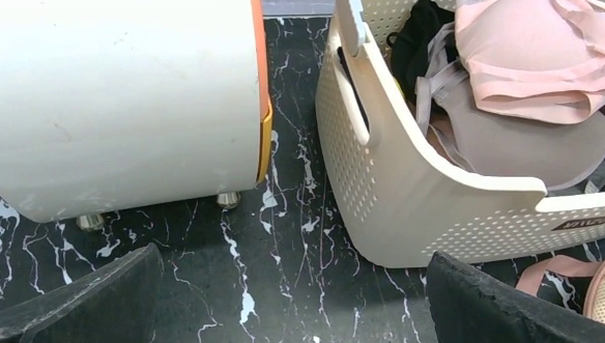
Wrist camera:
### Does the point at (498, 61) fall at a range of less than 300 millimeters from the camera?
no

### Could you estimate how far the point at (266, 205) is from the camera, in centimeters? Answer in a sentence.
Looking through the camera, the point at (266, 205) is about 44.2 centimeters away.

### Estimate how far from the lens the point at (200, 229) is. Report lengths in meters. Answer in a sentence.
Relative to the camera, the point at (200, 229) sits at a depth of 0.419 meters.

